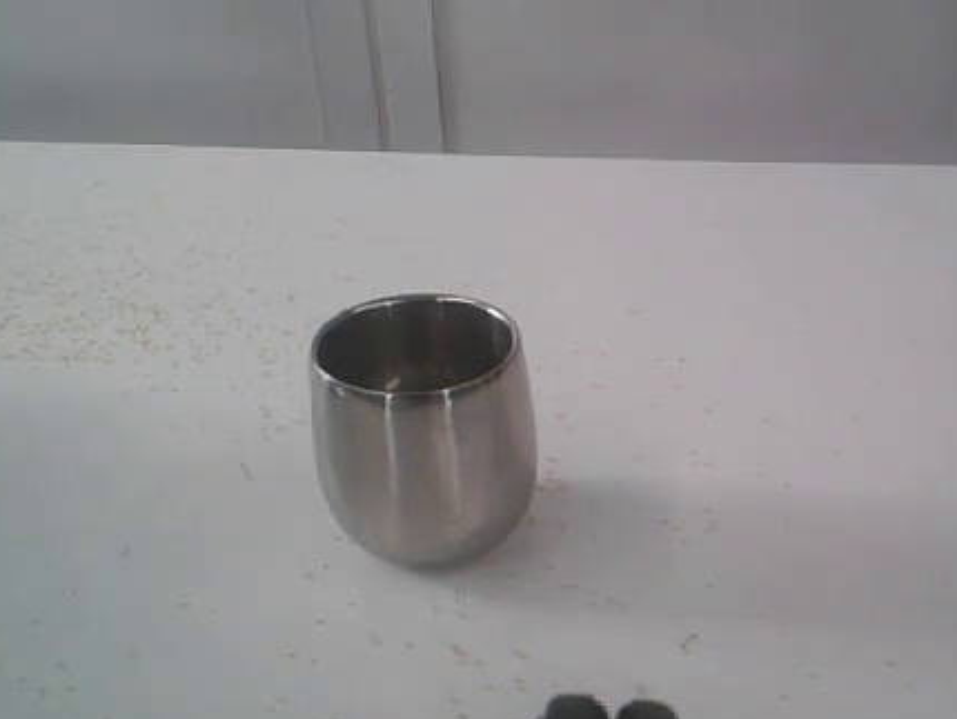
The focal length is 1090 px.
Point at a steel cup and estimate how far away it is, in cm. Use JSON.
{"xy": [419, 430], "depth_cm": 35.1}
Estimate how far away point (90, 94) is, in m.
0.847
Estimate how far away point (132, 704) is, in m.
0.343
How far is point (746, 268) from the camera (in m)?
0.584
